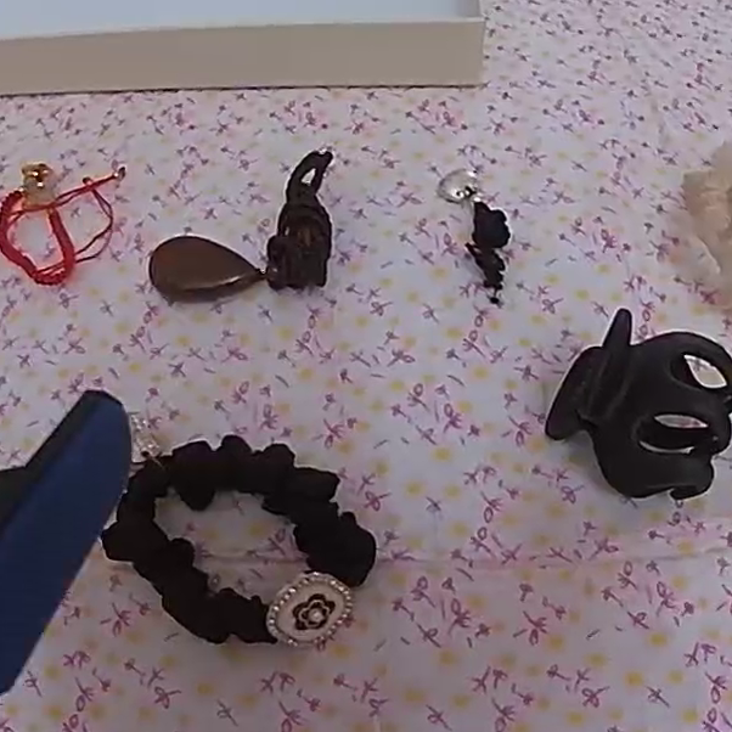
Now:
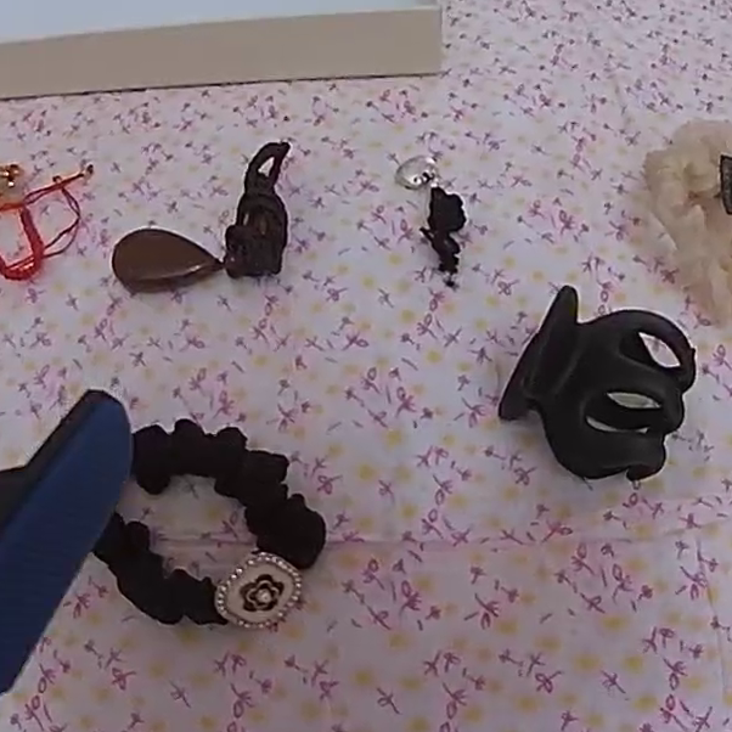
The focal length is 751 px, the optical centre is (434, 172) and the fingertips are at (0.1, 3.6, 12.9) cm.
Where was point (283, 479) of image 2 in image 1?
[332, 497]
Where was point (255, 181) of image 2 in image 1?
[298, 191]
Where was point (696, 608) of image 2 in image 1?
out of view
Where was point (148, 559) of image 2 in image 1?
[193, 577]
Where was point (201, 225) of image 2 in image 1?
[240, 233]
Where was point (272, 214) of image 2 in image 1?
[317, 226]
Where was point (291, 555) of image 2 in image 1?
[342, 573]
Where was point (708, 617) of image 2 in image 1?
out of view
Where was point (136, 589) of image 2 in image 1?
[181, 607]
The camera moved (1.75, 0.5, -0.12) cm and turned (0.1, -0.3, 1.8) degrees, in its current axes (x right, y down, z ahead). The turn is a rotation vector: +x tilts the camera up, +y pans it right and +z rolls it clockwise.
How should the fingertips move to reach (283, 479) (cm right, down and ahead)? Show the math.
Match in image 1: (332, 497)
Lens distortion: too large to triangulate
Estimated depth ≈ 18.5 cm
Right of the camera ≈ -4.0 cm
Down from the camera ≈ 8.2 cm
From the fingertips = (right, down, depth) - fingertips = (-4.0, 8.2, 18.5) - (0.1, 3.6, 12.9) = (-4.1, 4.6, 5.6) cm
Would closing now pinch that exact spot? no
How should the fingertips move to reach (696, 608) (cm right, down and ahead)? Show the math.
Match in image 1: out of view, so can't triangulate
Estimated depth ≈ 16.4 cm
Right of the camera ≈ 6.9 cm
Down from the camera ≈ 11.5 cm
From the fingertips = (right, down, depth) - fingertips = (6.9, 11.5, 16.4) - (0.1, 3.6, 12.9) = (6.8, 7.9, 3.5) cm
Would closing now pinch that exact spot? no
